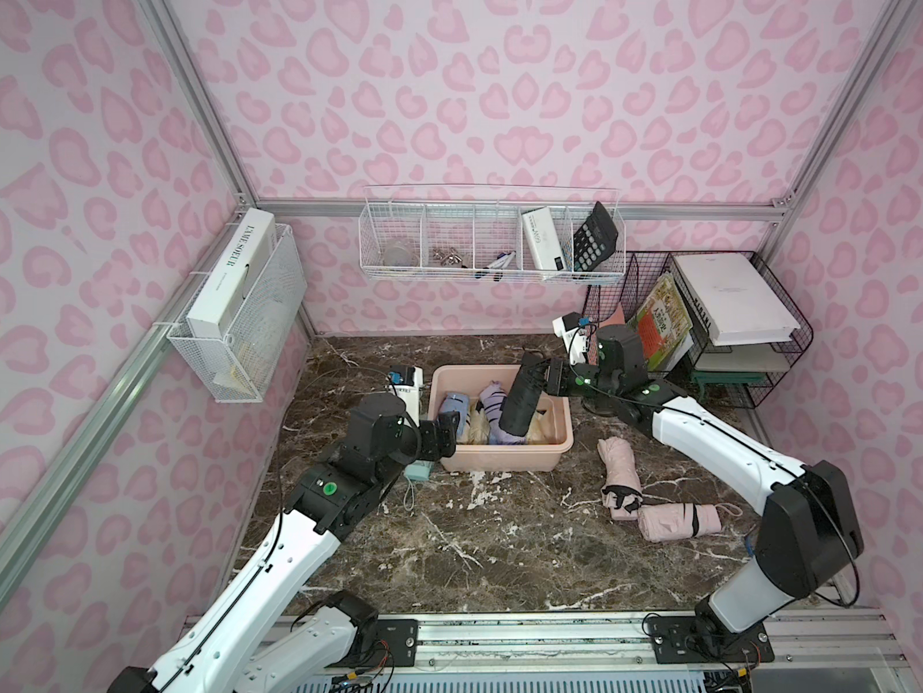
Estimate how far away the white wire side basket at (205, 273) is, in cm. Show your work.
Endpoints: (167, 333), (243, 213)
True size ≈ 24.8 cm
Size in the image = √((243 − 167)² + (333 − 213)²) = 142 px
Focal length ≈ 430 px
Distance from the camera = focal length × true size / size in the image = 430 × 24.8 / 142 = 75.1 cm
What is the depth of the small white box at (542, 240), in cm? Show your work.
Endpoints: (534, 210), (551, 270)
True size ≈ 13.1 cm
Size in the image = √((551 − 534)² + (270 − 210)²) = 62 px
Distance from the camera = focal length × true size / size in the image = 430 × 13.1 / 62 = 90.9 cm
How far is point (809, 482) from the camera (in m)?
0.478
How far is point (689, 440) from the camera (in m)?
0.562
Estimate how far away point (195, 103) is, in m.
0.783
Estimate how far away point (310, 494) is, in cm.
48.8
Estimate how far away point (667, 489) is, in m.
0.930
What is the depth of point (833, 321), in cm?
89.1
